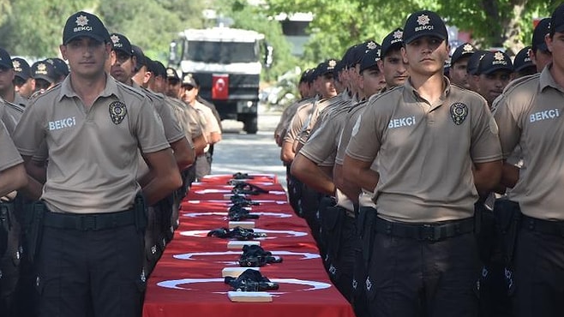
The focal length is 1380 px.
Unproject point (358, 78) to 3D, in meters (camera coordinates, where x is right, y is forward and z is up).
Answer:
(0.57, 10.26, 0.60)

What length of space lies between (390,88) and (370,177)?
0.70 meters

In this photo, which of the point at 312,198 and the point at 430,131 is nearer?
the point at 430,131

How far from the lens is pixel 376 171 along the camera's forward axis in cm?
775

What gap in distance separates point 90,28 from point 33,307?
2787 mm

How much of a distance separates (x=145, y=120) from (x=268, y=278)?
1.54 meters

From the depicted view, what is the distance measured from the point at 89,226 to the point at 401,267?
169 centimetres

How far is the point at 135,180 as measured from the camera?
301 inches

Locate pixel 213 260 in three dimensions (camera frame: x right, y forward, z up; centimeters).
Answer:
(-48, 965, -71)

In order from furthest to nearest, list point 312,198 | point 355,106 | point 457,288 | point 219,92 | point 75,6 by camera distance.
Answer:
point 75,6 → point 219,92 → point 312,198 → point 355,106 → point 457,288

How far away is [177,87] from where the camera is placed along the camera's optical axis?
17967mm

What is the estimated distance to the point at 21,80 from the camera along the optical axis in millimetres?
13559

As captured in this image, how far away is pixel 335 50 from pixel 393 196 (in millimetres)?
43402

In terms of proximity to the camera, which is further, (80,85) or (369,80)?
(369,80)

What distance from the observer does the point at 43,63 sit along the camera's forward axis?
1382cm

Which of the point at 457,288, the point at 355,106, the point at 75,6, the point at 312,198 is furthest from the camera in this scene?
the point at 75,6

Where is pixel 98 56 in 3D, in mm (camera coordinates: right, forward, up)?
(-1019, 7651, 563)

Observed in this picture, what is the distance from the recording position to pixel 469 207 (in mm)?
7244

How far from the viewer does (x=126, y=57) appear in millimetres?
10772

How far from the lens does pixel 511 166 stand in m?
7.76

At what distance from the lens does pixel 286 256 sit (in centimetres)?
984

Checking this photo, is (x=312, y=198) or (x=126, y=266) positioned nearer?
(x=126, y=266)

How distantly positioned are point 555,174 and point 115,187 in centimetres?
236
